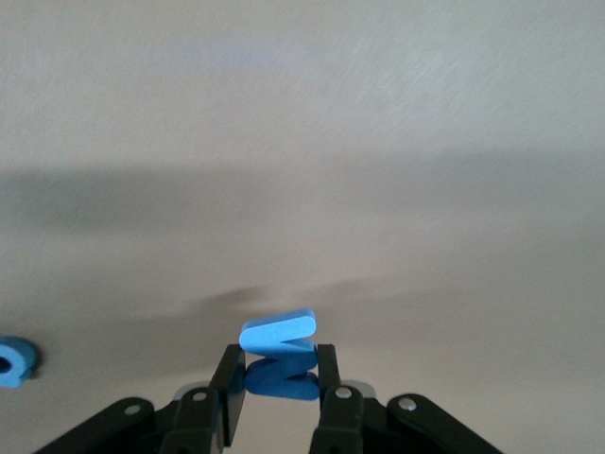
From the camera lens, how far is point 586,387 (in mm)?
251

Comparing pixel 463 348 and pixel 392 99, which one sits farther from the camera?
pixel 463 348

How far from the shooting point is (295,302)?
8.11 inches

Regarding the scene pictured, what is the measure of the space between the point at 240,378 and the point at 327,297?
2.99 inches

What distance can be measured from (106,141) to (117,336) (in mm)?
104

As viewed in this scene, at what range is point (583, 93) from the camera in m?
0.197

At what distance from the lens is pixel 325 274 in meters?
0.204

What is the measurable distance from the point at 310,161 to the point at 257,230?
0.148ft

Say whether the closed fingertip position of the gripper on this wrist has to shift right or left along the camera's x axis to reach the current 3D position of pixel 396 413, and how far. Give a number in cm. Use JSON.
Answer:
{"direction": "right", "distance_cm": 3.7}

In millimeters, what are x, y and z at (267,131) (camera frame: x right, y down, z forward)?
(-19, -48, 181)

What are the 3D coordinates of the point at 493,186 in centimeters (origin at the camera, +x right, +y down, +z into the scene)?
(10.6, -2.3, 20.4)

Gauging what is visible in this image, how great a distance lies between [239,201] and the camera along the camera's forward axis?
0.188m

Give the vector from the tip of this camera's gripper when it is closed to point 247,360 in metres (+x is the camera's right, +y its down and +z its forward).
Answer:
(-0.018, 0.006, 0.017)

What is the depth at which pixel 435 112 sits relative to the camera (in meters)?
0.189

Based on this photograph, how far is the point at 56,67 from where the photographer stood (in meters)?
0.162

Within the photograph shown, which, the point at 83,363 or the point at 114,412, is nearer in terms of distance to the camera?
the point at 114,412

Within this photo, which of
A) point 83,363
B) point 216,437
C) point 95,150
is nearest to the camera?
point 216,437

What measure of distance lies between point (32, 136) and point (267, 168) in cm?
10.9

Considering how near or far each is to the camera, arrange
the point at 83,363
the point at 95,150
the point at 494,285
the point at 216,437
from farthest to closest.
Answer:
the point at 494,285 > the point at 83,363 > the point at 95,150 > the point at 216,437

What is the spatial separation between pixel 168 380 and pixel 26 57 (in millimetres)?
176

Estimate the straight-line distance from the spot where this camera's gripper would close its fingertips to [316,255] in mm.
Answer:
60

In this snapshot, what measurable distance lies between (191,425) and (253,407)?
13.5 centimetres

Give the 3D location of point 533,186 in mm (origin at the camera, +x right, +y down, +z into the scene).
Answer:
(131, -24, 207)

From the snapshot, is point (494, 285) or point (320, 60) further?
point (494, 285)

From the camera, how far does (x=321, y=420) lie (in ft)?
0.337

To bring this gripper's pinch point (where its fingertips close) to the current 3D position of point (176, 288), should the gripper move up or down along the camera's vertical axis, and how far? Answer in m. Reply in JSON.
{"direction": "up", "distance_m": 0.028}

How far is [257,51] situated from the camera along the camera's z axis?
17.1 cm
